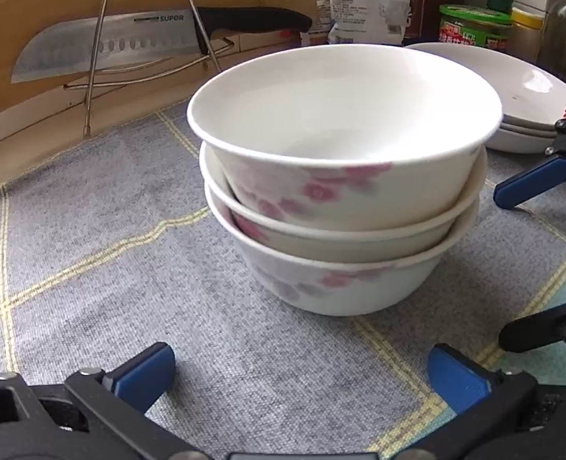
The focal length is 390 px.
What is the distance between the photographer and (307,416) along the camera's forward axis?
0.431 feet

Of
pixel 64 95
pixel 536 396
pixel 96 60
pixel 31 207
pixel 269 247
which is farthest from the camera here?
pixel 64 95

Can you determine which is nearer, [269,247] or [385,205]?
[385,205]

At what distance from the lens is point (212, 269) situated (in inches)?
7.38

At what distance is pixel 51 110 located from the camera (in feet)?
1.208

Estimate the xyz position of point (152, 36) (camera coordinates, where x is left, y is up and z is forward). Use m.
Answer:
(0.119, 0.178, 0.308)

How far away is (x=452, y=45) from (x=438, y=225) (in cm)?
33.3

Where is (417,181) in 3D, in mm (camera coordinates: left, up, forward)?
(-34, 13, 94)

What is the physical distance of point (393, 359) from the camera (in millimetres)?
148

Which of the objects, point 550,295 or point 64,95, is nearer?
point 550,295

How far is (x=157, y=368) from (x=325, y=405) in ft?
0.209

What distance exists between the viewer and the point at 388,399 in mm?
135

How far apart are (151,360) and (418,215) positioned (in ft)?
0.317

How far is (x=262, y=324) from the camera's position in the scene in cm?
16.3

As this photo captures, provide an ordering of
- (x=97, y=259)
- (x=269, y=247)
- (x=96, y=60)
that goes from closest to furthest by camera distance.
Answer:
(x=269, y=247)
(x=97, y=259)
(x=96, y=60)

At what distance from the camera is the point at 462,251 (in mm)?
192

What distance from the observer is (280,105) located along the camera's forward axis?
0.173 m

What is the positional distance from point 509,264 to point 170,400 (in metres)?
0.181

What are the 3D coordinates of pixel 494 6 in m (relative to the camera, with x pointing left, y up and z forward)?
(-0.302, 0.335, 0.435)

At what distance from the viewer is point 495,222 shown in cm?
21.0

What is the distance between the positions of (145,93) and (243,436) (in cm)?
35.4

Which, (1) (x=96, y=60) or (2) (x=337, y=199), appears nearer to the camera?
(2) (x=337, y=199)

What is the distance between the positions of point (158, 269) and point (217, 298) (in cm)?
4.0
